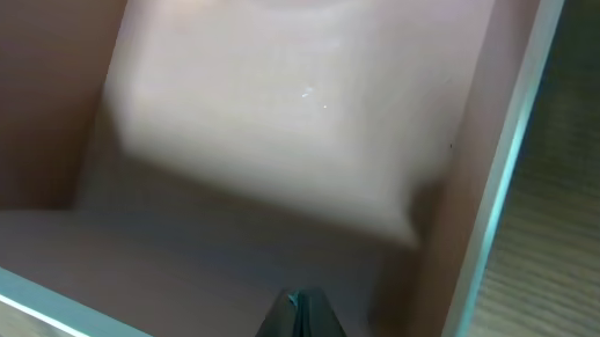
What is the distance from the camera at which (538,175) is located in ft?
0.51

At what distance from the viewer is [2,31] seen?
153 millimetres

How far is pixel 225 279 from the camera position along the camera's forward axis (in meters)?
0.17

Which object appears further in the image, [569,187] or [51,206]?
[51,206]

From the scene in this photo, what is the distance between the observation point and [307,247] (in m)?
0.17

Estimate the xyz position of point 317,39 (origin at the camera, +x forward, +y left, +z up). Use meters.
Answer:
(0.180, -0.009, 0.061)

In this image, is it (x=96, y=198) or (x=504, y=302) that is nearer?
(x=504, y=302)

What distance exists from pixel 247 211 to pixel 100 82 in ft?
0.36

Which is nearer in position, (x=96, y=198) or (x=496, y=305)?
(x=496, y=305)

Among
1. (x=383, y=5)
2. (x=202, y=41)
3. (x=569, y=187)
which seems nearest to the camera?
(x=569, y=187)

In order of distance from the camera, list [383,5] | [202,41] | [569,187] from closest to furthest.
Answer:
1. [569,187]
2. [383,5]
3. [202,41]

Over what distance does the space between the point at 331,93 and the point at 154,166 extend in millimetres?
99

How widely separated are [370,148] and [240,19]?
0.09m

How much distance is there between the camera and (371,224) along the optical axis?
16.7 centimetres

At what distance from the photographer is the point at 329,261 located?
17.0 centimetres

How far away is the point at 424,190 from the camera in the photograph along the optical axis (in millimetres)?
162

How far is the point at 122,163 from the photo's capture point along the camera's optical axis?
201 mm

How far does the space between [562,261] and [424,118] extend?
81 millimetres

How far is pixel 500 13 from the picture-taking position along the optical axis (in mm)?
146

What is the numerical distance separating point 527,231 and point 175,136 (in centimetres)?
17.0

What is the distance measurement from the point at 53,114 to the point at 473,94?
0.629 ft

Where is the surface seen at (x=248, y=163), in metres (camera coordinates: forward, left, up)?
(0.184, 0.025, 0.002)

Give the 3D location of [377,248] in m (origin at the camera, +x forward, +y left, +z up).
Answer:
(0.165, -0.034, -0.035)
